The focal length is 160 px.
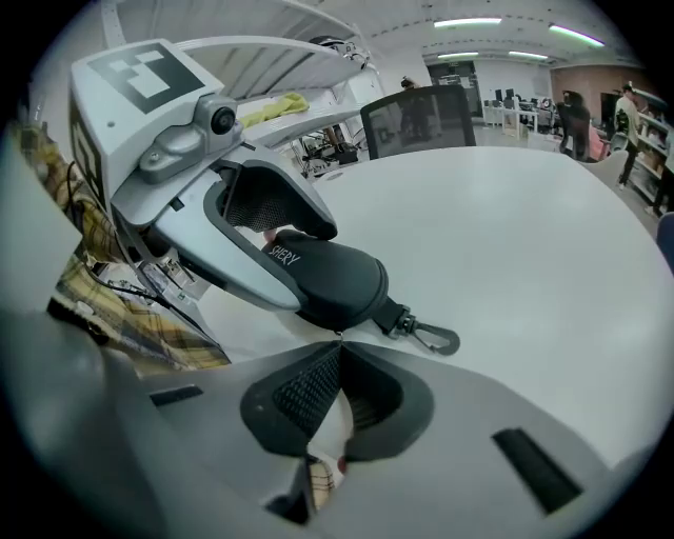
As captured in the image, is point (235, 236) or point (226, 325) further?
point (226, 325)

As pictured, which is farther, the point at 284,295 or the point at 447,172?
the point at 447,172

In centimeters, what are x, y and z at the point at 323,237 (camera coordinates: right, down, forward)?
(-1.6, -2.6, 14.8)

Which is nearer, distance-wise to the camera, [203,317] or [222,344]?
[222,344]

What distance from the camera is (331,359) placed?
87 millimetres

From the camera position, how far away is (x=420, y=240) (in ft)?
0.552

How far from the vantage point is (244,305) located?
0.664ft

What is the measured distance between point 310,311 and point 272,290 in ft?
0.108

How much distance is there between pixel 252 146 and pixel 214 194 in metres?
0.062

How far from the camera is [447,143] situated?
0.494 m

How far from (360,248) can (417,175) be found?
225mm

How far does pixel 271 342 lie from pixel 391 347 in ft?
0.397

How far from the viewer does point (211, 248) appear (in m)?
0.064

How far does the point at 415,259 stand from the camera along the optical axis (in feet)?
0.507

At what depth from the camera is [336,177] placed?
1.516ft

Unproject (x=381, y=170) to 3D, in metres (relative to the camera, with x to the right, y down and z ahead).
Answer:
(0.105, -0.245, 0.369)

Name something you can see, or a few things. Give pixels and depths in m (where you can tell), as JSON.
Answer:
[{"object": "black office chair", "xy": [422, 118]}, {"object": "metal clasp", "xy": [427, 335], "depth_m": 0.104}]

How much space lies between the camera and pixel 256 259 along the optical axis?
3.14 inches
